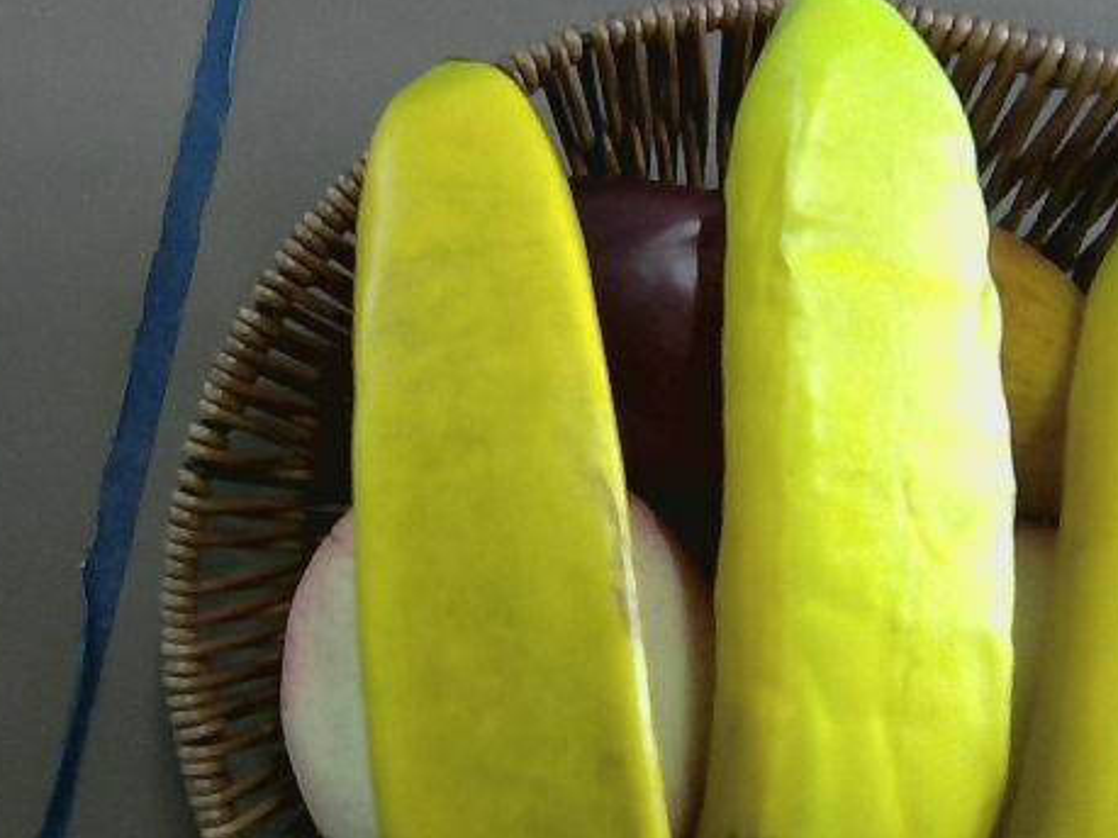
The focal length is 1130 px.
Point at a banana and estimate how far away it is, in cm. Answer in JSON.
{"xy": [507, 712], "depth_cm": 14.3}
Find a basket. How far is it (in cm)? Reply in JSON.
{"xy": [639, 91], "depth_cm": 22.3}
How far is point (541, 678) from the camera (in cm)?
14.3
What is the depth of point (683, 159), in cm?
23.5
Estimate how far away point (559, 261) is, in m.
0.162
